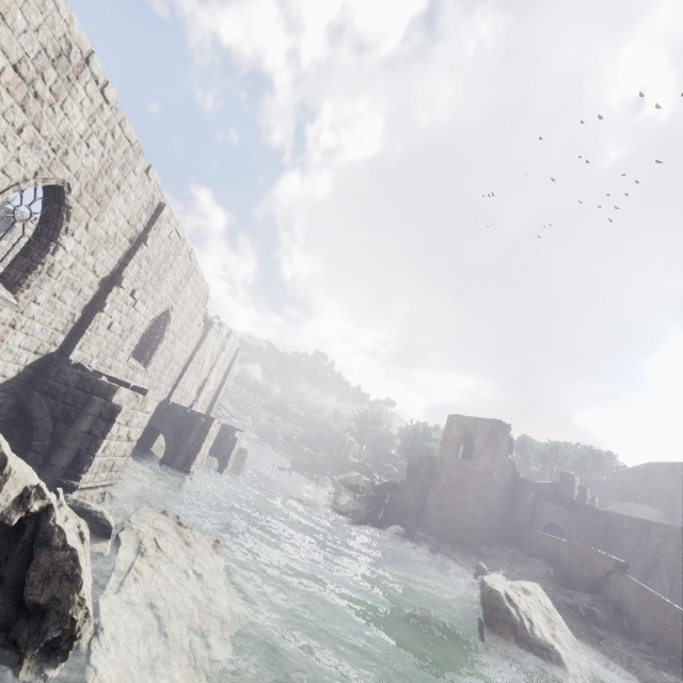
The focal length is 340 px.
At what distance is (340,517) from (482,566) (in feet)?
41.0

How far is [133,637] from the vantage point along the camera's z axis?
21.2 feet

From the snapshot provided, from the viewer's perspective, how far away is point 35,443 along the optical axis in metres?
9.70

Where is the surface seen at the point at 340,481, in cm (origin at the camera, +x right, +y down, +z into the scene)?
(-7, 1799, 4378)

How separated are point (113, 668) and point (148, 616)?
154 cm

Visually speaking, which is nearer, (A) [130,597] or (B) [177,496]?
(A) [130,597]

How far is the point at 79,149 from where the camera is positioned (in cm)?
899

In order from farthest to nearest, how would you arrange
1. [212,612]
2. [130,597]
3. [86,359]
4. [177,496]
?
[177,496] > [86,359] > [212,612] > [130,597]

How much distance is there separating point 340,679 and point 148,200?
16.4 metres

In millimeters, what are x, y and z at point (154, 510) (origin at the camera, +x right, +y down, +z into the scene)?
(-6616, 5975, 12062)

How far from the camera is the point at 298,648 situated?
9.60 meters

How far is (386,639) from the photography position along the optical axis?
1344cm

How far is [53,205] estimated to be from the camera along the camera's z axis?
9.17 m

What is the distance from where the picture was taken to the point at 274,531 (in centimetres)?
1998

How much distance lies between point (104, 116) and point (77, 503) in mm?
10474

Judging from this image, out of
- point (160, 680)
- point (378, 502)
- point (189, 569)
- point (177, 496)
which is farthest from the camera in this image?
point (378, 502)

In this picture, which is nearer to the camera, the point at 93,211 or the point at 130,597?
the point at 130,597

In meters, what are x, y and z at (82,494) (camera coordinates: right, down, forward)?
(-7.52, 4.45, 9.93)

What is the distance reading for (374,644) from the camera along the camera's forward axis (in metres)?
12.7

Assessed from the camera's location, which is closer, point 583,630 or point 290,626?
point 290,626

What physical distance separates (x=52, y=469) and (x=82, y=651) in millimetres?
5444

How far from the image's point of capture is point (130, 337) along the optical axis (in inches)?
570

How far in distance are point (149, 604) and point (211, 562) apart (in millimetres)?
2855
